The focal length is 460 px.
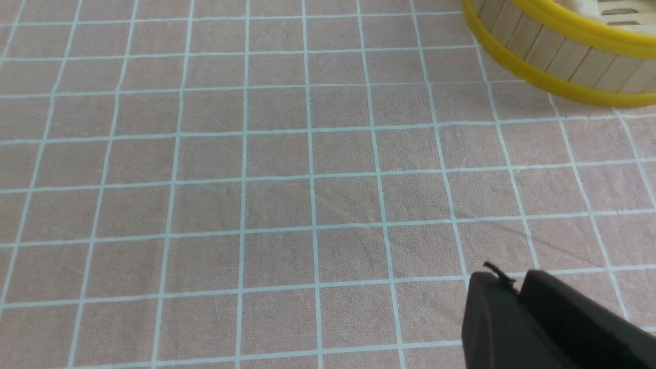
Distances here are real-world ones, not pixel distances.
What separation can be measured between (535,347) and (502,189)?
9.93 inches

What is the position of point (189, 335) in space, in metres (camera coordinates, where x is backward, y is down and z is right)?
(-0.274, 0.086, -0.083)

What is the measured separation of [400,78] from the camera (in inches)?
14.50

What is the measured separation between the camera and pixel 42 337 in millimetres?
272

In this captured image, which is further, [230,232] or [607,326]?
[230,232]

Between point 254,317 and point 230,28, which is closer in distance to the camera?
point 254,317

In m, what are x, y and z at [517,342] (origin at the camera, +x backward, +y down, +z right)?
(-0.087, 0.028, 0.035)

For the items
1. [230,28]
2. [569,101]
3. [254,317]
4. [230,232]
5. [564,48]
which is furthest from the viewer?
[230,28]

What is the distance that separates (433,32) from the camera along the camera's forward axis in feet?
1.287

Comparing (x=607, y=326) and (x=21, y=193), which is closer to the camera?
(x=607, y=326)

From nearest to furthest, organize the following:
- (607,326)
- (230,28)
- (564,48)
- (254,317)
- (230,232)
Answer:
(607,326) → (254,317) → (230,232) → (564,48) → (230,28)

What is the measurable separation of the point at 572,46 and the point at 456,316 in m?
0.204

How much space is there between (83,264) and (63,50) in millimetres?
190

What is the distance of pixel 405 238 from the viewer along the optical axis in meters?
0.305

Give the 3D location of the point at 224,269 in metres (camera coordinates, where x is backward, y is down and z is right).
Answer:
(-0.293, 0.050, -0.067)

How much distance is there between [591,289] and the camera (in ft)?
0.951

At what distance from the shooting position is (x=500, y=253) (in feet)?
0.986

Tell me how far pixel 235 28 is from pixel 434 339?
290 mm

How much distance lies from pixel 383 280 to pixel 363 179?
74 mm

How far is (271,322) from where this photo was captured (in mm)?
278

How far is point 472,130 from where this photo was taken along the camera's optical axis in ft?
1.132

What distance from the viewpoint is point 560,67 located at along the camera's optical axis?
343mm

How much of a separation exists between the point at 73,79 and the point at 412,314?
0.309 meters
